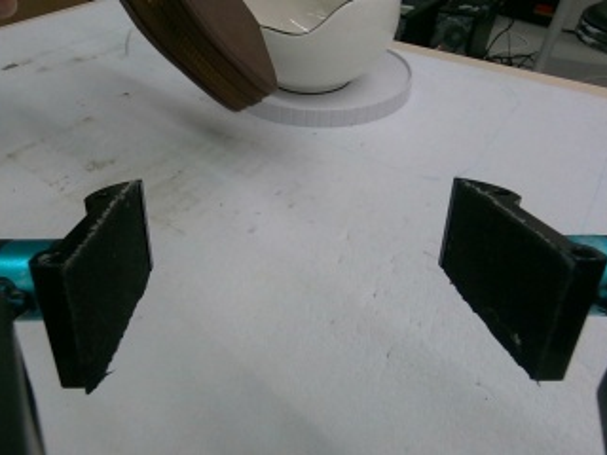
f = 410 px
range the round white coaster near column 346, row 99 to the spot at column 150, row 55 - 244 mm
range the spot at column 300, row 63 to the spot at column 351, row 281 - 176 mm
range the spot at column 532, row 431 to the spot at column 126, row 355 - 169 mm
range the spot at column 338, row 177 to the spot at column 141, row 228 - 191 mm
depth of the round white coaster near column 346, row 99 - 337 mm
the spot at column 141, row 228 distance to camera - 107 mm
